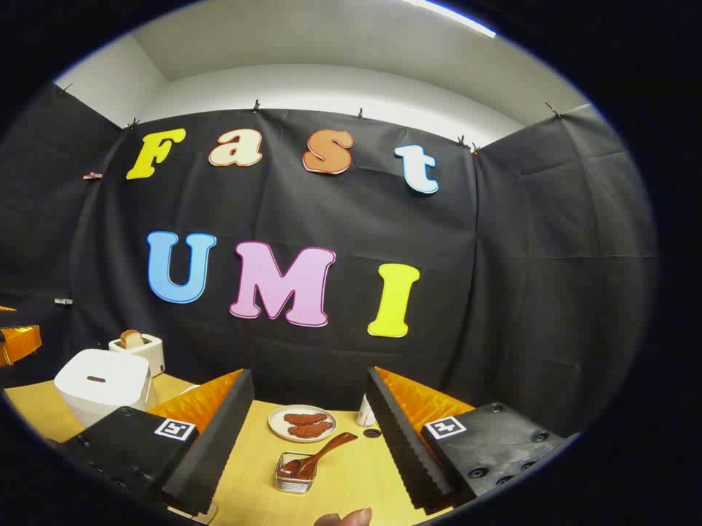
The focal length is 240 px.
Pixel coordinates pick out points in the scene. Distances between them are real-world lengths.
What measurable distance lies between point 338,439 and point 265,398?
1.929 ft

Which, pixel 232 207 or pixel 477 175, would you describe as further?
pixel 477 175

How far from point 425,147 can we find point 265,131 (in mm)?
766

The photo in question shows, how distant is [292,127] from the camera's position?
2.873 feet

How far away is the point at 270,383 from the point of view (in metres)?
0.75

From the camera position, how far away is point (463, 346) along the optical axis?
0.87 meters

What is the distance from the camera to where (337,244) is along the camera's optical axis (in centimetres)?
85.0

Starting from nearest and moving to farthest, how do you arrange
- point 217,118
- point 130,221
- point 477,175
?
point 130,221 < point 217,118 < point 477,175

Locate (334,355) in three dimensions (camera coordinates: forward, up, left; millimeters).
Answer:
(808, -387, 50)

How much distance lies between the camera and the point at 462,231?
96.3 cm

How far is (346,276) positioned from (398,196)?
431mm

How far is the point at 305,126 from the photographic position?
89.0 cm

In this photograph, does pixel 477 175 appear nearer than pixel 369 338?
No

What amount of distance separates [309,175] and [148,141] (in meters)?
0.89

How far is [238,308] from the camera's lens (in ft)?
2.51

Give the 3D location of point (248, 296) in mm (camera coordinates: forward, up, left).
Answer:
(776, -139, 361)

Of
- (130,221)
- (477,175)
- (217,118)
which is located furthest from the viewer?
(477,175)

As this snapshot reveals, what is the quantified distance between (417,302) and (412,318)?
0.07 metres

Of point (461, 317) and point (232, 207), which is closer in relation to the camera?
point (232, 207)

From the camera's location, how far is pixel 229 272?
2.523 feet

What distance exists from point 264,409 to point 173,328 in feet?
1.67

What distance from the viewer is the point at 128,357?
0.37 m

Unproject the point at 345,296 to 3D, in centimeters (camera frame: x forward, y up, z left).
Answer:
(83.6, -13.5, 1.8)
